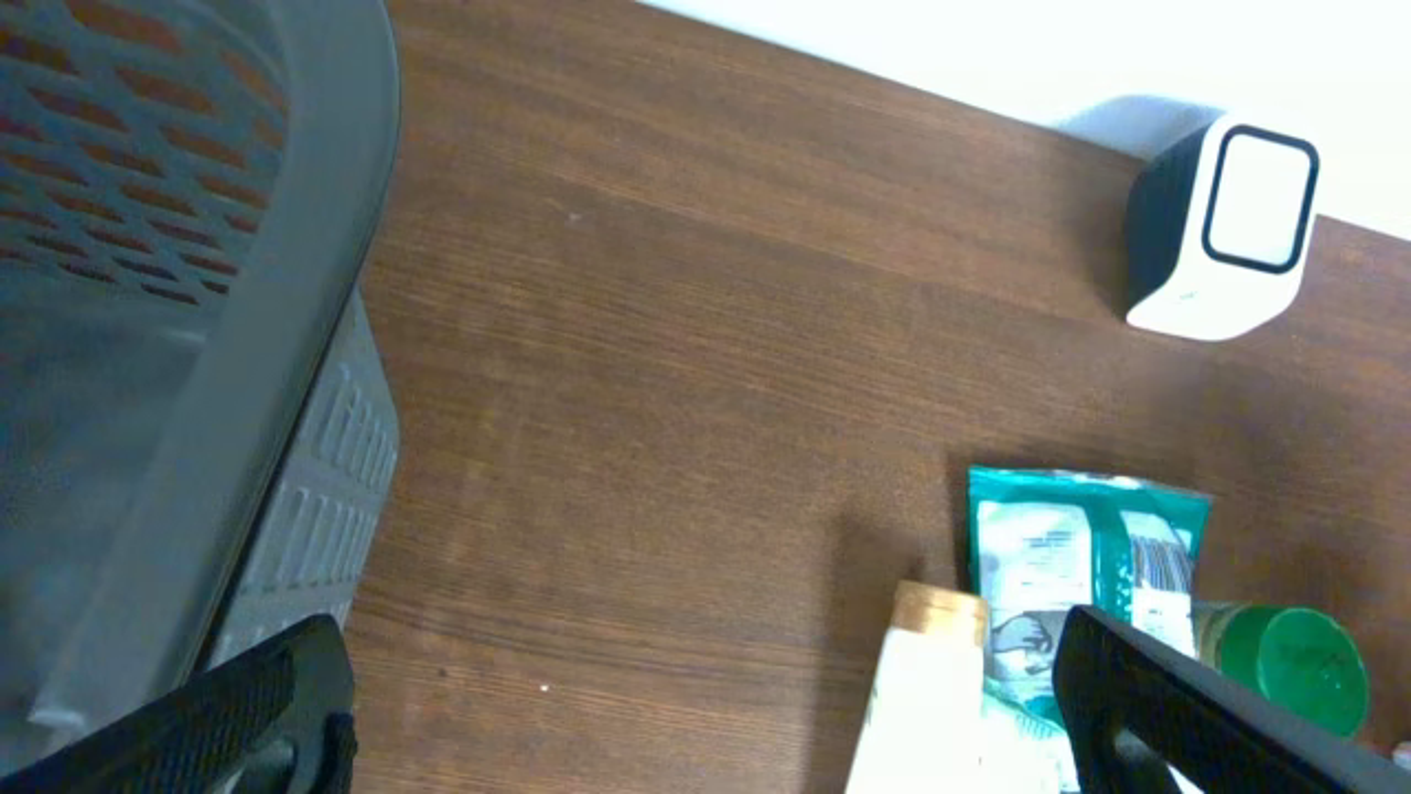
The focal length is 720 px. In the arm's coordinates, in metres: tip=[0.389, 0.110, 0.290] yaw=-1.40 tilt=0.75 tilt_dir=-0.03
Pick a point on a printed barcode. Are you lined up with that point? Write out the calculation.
Printed barcode: pixel (1158, 559)
Going straight down, the gripper lands at: (598, 615)
Error right in the image ≈ 0.309 m
Error up in the image ≈ 0.034 m
Image right, in the arm's axes = (cos(yaw), sin(yaw)) = (cos(-1.40), sin(-1.40)) = (0.170, -0.985)
Image up, in the arm's axes = (-sin(yaw), cos(yaw)) = (0.985, 0.170)
Move = error right × image right + error up × image up = 0.309 × (0.170, -0.985) + 0.034 × (0.985, 0.170) = (0.086, -0.299) m
Target = tip + move = (0.389, 0.110) + (0.086, -0.299) = (0.475, -0.189) m
Distance to move = √(0.086² + (-0.299)²) = 0.311 m
Lined up (within 0.02 m)? 0.311 ≥ 0.02, so no
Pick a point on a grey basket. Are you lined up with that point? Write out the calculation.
Grey basket: pixel (199, 111)
Going straight down, the gripper lands at: (598, 615)
Error right in the image ≈ -0.131 m
Error up in the image ≈ 0.139 m
Image right, in the arm's axes = (cos(yaw), sin(yaw)) = (cos(-1.40), sin(-1.40)) = (0.170, -0.985)
Image up, in the arm's axes = (-sin(yaw), cos(yaw)) = (0.985, 0.170)
Move = error right × image right + error up × image up = -0.131 × (0.170, -0.985) + 0.139 × (0.985, 0.170) = (0.115, 0.153) m
Target = tip + move = (0.389, 0.110) + (0.115, 0.153) = (0.504, 0.263) m
Distance to move = √(0.115² + 0.153²) = 0.191 m
Lined up (within 0.02 m)? 0.191 ≥ 0.02, so no
